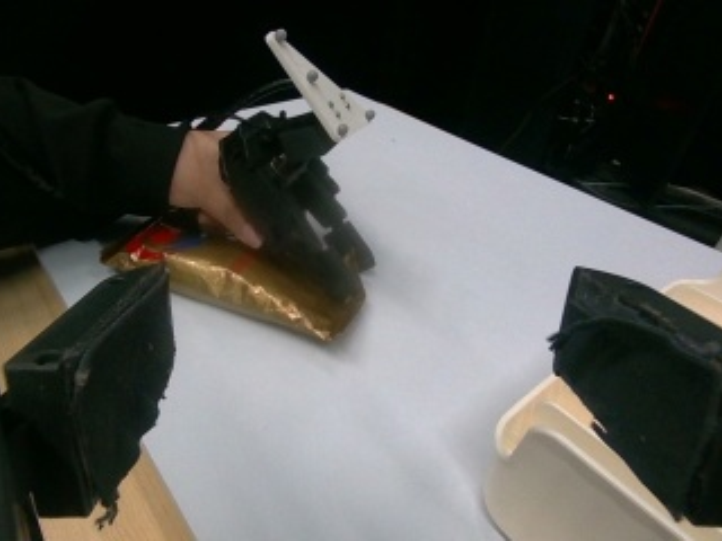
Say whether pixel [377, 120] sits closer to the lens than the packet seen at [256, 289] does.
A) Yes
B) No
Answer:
B) No
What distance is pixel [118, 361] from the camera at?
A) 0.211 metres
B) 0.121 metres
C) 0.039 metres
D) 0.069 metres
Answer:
D) 0.069 metres
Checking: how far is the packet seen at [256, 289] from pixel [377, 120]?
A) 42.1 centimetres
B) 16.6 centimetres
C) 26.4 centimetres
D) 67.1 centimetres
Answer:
A) 42.1 centimetres
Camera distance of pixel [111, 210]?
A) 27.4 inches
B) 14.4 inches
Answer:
B) 14.4 inches
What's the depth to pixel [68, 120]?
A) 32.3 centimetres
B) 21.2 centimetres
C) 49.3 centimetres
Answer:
A) 32.3 centimetres
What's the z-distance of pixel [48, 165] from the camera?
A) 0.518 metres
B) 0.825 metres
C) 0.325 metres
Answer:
C) 0.325 metres
